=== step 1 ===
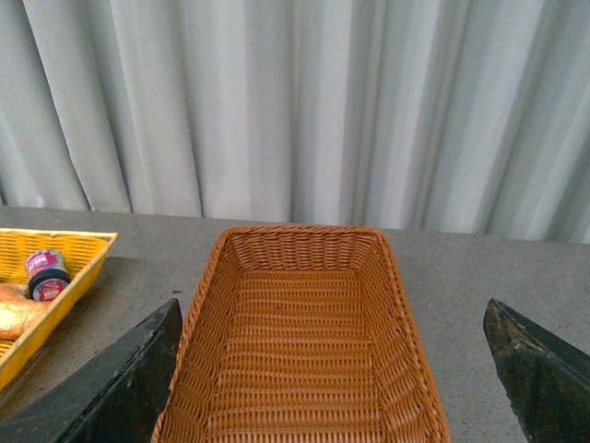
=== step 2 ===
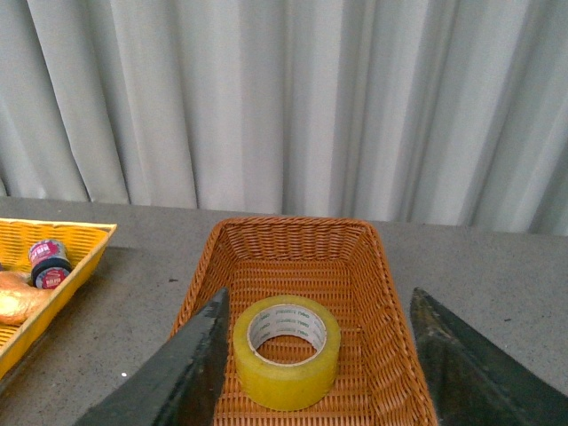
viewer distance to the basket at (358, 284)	49.1 centimetres.
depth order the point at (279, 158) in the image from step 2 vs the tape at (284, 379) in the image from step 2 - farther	The point at (279, 158) in the image from step 2.
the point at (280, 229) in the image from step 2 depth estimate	55.1 centimetres.
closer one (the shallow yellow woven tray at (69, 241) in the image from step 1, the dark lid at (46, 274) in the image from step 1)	The dark lid.
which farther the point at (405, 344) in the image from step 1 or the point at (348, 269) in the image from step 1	The point at (348, 269) in the image from step 1.
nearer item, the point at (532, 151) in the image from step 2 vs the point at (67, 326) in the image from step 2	The point at (67, 326) in the image from step 2.
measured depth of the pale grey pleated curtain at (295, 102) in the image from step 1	60.7 centimetres.
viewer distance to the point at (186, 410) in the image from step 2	6.7 centimetres.
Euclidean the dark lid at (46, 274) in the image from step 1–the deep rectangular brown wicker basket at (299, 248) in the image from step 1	34.0 centimetres.
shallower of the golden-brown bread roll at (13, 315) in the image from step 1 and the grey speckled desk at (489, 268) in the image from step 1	The golden-brown bread roll.
